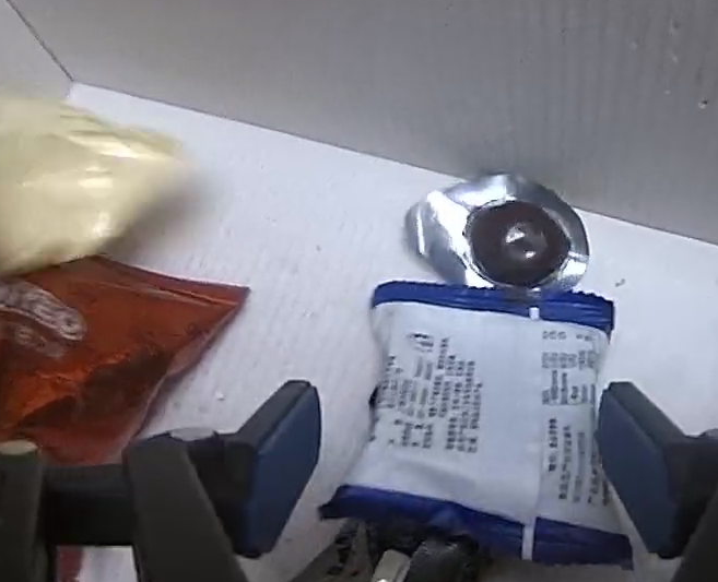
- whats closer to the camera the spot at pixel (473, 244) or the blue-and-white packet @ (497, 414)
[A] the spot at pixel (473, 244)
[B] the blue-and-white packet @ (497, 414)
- B
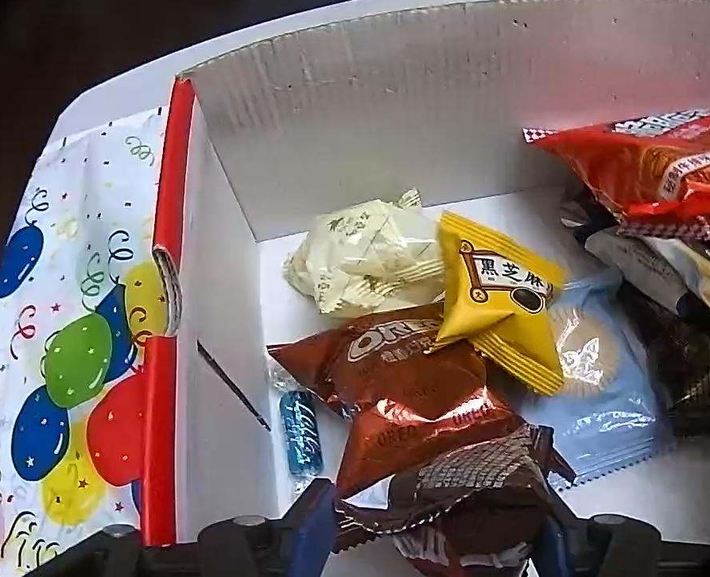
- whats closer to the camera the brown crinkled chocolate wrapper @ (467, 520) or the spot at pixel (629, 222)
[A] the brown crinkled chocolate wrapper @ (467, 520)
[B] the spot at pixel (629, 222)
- A
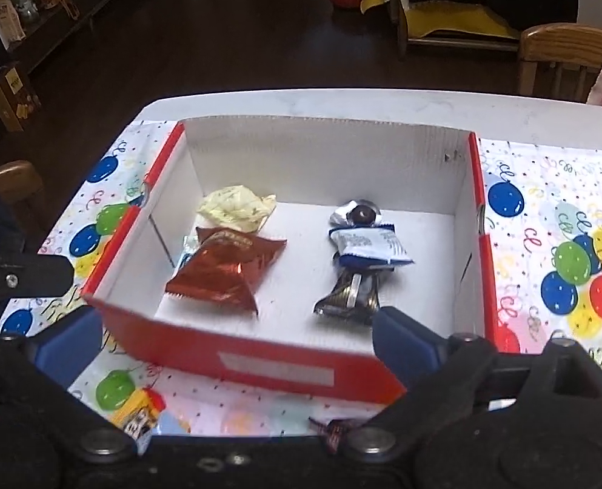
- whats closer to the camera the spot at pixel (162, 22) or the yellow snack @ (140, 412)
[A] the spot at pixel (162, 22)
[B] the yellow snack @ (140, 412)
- B
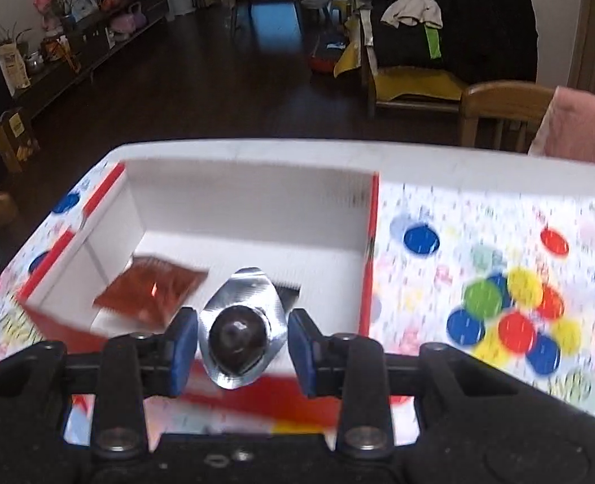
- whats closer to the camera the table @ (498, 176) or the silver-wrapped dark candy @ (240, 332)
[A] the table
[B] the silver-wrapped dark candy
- B
